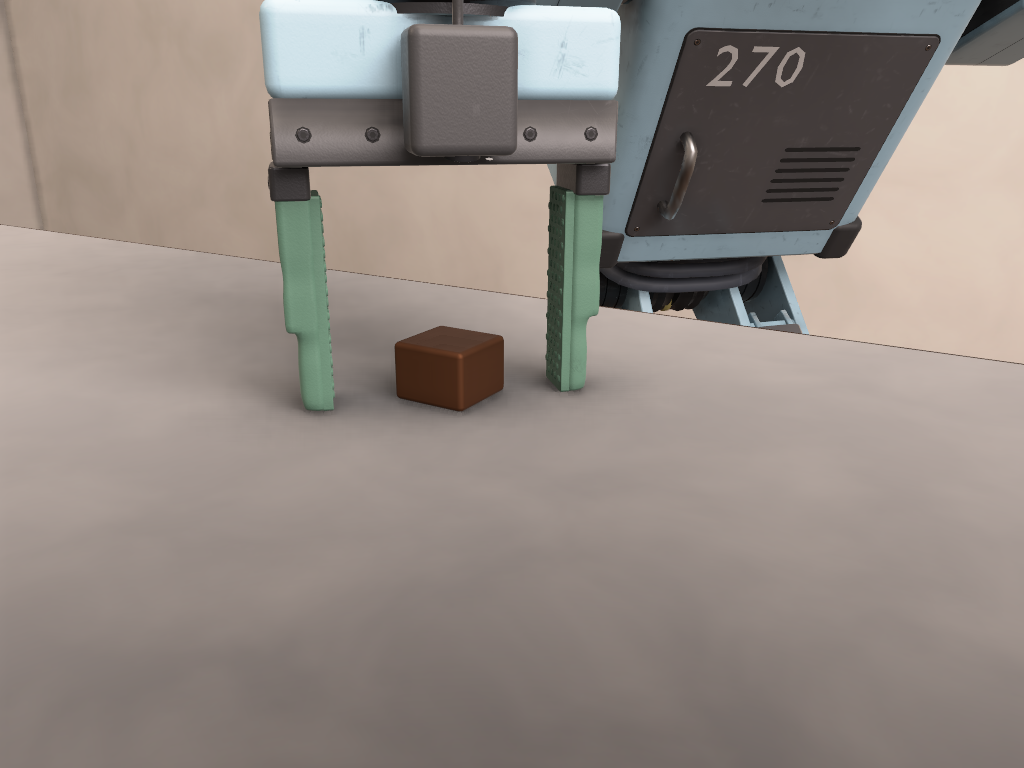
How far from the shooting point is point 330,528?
21.5 centimetres

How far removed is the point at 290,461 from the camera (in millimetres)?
254

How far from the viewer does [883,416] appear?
293 millimetres

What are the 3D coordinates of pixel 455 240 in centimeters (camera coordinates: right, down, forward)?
(-18.4, -46.8, 271.0)

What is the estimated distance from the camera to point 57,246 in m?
0.62

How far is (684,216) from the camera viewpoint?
2.952 ft

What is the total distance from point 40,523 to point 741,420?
216 millimetres

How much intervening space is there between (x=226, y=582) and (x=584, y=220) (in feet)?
0.57

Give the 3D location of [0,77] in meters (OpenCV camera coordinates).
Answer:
(-2.218, -1.329, 3.606)

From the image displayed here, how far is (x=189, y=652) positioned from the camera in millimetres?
166

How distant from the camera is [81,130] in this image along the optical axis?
11.604 ft

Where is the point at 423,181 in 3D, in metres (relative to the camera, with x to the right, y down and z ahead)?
(-0.288, -0.660, 2.711)

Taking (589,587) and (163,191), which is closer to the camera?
(589,587)

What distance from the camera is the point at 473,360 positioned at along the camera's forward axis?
29.4 centimetres

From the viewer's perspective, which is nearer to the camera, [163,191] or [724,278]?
[724,278]

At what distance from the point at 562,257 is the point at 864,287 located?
2.02 meters

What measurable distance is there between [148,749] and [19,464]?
0.475ft

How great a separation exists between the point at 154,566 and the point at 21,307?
0.31m

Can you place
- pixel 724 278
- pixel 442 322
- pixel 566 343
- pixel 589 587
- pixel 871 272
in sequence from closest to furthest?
pixel 589 587 → pixel 566 343 → pixel 442 322 → pixel 724 278 → pixel 871 272

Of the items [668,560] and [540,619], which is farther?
[668,560]

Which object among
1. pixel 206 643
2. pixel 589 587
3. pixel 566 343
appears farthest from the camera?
pixel 566 343

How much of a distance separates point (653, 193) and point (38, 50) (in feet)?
11.96

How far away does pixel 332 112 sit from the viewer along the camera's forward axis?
25.2cm
